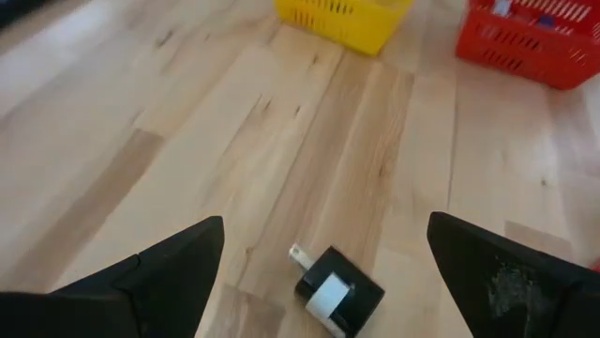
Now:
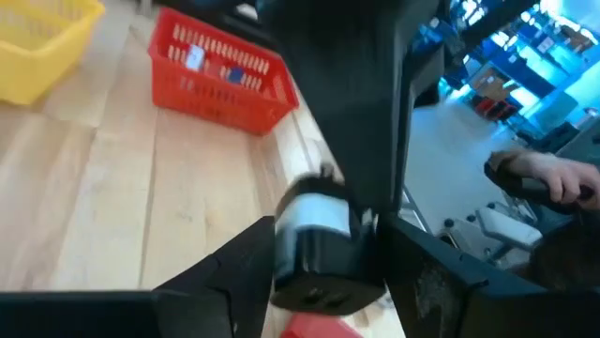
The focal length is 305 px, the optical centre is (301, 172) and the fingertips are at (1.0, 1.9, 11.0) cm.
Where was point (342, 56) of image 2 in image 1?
out of view
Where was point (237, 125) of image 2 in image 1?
[535, 75]
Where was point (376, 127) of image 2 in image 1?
out of view
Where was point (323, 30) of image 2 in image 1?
out of view
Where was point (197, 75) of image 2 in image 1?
[508, 21]
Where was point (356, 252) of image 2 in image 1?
out of view
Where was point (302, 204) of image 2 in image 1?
out of view
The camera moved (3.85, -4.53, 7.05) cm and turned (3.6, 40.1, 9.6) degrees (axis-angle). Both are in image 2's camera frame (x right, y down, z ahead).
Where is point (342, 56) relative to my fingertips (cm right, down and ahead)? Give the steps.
In image 1: out of view, so can't triangulate
Depth by eye: about 9.7 cm
Right of the camera = (x - centre x) * depth / focal length = (342 - 301) * 9.7 / 305 = 1.3 cm
Down from the camera = (y - centre y) * depth / focal length = (56 - 172) * 9.7 / 305 = -3.7 cm
From the fingertips = (right, down, depth) - fingertips = (1.3, -3.7, 9.7) - (1.0, 1.9, 11.0) = (0.3, -5.6, -1.3) cm
Would closing now pinch that exact spot? no
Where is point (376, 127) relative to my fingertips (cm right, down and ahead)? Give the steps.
In image 1: out of view, so can't triangulate
Depth by eye: about 10.2 cm
Right of the camera = (x - centre x) * depth / focal length = (376 - 301) * 10.2 / 305 = 2.5 cm
Down from the camera = (y - centre y) * depth / focal length = (127 - 172) * 10.2 / 305 = -1.5 cm
From the fingertips = (right, down, depth) - fingertips = (2.5, -1.5, 10.2) - (1.0, 1.9, 11.0) = (1.5, -3.4, -0.8) cm
Would closing now pinch that exact spot? no
